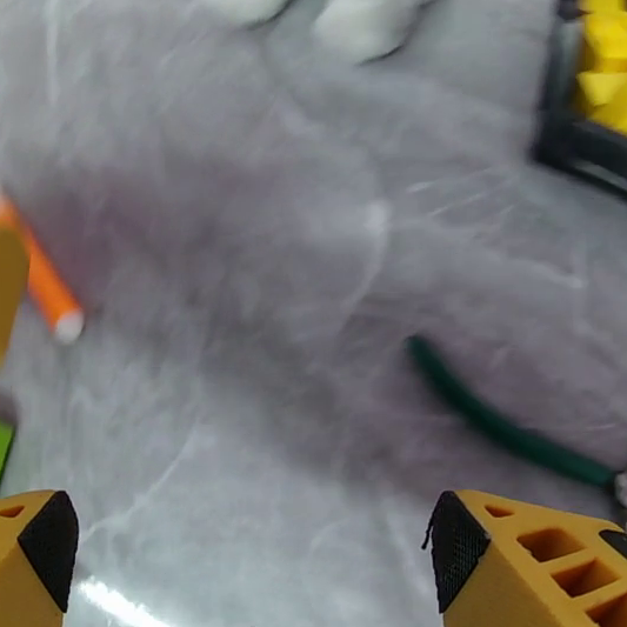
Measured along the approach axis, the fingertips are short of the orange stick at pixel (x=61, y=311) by 5 in.
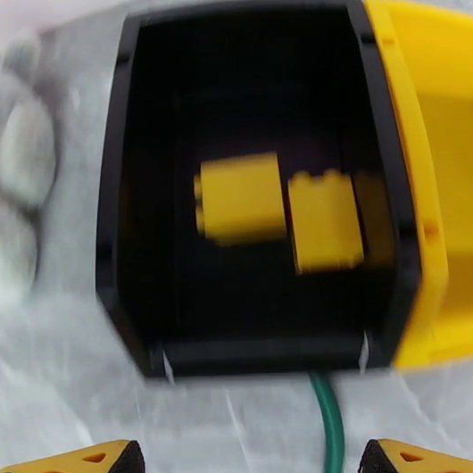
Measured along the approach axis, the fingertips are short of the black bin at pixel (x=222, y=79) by 7 in.
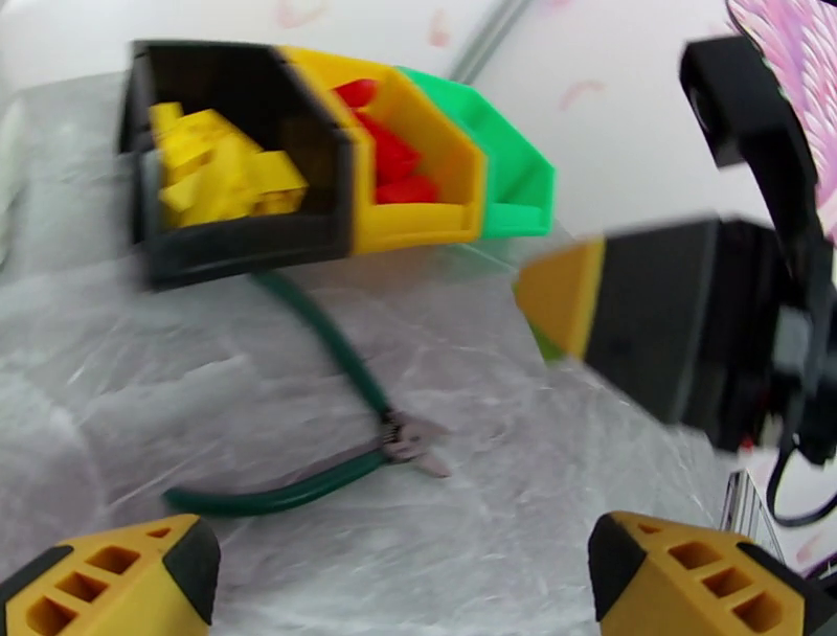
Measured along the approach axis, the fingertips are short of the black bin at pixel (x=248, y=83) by 11 in.
